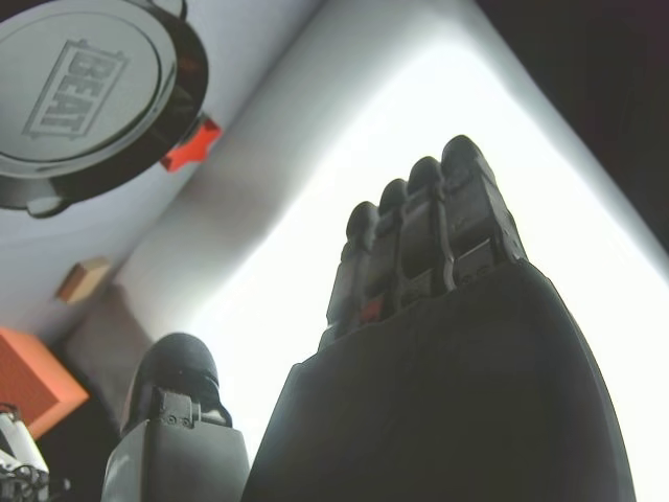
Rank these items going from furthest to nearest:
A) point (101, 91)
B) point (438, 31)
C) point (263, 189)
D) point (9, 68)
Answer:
point (263, 189) > point (438, 31) > point (101, 91) > point (9, 68)

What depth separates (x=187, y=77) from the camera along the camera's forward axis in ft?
0.798

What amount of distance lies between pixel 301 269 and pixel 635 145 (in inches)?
14.93

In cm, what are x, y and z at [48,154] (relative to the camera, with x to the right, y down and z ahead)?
(-20.1, -7.4, 22.0)

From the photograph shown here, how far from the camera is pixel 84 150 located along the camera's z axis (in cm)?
23.9

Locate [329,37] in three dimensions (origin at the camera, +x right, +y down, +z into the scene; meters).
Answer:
(-0.026, -0.213, 0.318)

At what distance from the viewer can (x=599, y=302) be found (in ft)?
1.160

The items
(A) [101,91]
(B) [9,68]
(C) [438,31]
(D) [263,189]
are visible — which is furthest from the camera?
(D) [263,189]

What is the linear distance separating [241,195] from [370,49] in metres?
0.200

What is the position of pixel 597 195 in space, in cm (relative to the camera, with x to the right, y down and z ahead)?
(22.7, -6.8, 32.4)

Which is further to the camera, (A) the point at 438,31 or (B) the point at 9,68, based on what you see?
(A) the point at 438,31

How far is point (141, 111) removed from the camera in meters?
0.252

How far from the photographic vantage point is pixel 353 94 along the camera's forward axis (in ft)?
1.083

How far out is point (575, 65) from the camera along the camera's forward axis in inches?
13.19

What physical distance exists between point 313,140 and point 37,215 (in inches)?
9.13

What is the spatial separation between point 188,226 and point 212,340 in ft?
0.511

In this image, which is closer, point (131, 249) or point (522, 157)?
point (522, 157)

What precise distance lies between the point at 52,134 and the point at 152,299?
0.947ft

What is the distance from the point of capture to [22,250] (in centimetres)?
27.7

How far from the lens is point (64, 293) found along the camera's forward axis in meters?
0.376

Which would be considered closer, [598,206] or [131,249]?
[598,206]

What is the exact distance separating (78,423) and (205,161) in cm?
43.2

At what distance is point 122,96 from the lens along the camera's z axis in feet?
0.750
